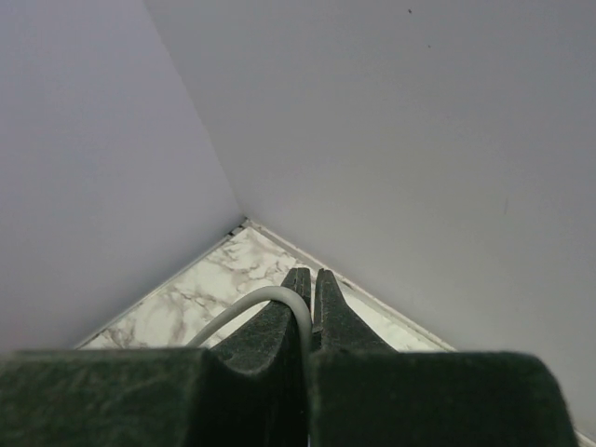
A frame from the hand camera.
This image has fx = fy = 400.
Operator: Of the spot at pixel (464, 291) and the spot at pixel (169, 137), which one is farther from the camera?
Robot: the spot at pixel (169, 137)
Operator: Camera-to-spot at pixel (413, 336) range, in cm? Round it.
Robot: 65 centimeters
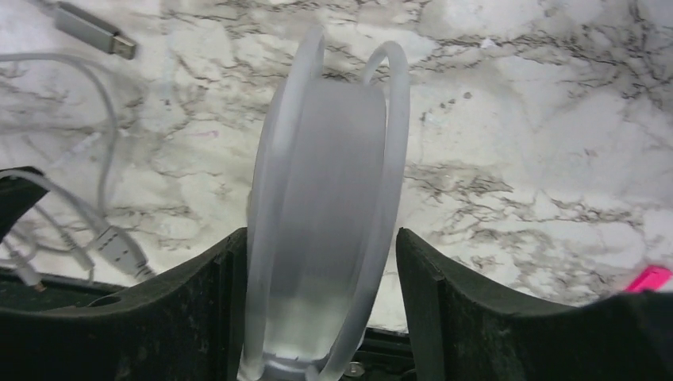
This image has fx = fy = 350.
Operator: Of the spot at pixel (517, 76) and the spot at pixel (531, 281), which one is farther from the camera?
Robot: the spot at pixel (531, 281)
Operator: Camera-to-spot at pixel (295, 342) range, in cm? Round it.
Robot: 14 centimeters
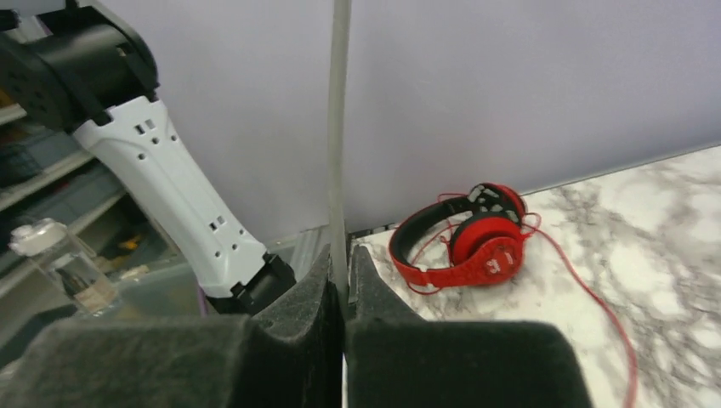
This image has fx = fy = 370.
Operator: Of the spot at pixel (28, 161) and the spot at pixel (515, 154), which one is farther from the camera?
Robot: the spot at pixel (28, 161)
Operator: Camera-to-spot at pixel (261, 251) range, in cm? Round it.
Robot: 38 centimeters
